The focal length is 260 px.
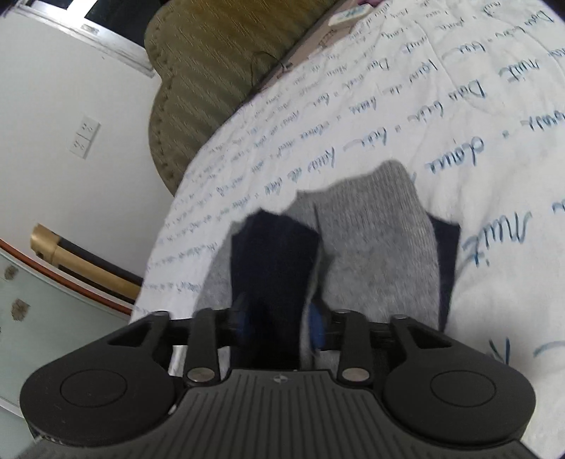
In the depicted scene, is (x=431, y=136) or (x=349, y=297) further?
(x=431, y=136)

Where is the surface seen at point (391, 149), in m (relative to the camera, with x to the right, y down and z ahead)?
(0.092, -0.072, 0.196)

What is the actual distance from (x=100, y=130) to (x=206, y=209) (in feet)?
2.60

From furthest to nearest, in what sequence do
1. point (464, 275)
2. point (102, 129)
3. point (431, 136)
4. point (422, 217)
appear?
point (102, 129) > point (431, 136) > point (422, 217) > point (464, 275)

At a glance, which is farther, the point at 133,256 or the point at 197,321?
the point at 133,256

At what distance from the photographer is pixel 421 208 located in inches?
5.60

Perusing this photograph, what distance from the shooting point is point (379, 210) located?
16.3 cm

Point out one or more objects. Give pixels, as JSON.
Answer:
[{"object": "navy band", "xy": [272, 258]}]

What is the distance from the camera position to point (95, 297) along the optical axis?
1131mm

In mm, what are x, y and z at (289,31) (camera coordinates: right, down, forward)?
(39, -846, 846)

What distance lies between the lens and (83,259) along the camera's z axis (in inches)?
34.35

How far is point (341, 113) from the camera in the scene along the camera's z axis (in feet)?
0.92

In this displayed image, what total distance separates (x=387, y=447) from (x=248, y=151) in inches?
18.80

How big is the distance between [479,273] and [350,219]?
94 millimetres

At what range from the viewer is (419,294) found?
0.398 feet

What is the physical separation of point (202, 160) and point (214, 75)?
41.1 centimetres

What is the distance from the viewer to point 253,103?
588mm

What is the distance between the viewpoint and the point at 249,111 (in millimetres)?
582
